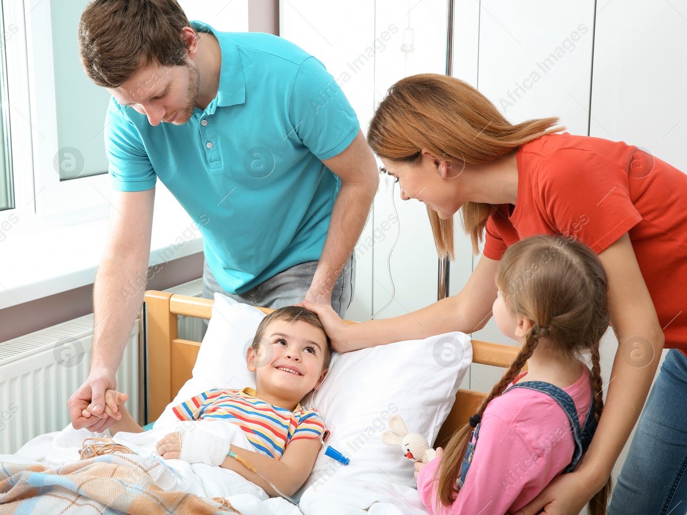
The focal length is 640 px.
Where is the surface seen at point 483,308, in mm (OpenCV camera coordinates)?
(296, 107, 1358)

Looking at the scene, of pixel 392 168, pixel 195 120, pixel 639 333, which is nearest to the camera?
pixel 639 333

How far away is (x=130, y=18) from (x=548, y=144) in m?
0.76

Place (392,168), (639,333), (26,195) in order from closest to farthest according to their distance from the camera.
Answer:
1. (639,333)
2. (392,168)
3. (26,195)

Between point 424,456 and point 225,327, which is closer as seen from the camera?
point 424,456

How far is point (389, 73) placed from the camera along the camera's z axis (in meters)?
2.34

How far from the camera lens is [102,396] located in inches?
50.7

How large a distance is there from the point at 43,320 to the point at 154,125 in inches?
31.1

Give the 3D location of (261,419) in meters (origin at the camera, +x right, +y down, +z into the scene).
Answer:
(-0.17, 0.34, 1.35)

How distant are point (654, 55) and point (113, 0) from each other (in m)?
1.49

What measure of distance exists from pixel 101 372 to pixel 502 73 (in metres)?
1.49

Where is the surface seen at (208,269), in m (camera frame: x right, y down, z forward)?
(-0.39, 0.03, 1.87)

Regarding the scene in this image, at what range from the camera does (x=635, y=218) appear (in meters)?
0.91

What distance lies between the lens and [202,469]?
1184mm

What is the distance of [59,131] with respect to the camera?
6.82 feet

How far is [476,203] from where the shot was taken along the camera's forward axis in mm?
1237

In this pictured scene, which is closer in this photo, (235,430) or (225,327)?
(235,430)

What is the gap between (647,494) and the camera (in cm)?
120

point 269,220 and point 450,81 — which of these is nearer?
point 450,81

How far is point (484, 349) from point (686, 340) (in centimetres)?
47

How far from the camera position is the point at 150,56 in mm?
1182

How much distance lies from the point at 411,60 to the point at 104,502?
5.85ft

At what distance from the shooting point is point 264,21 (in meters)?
2.49
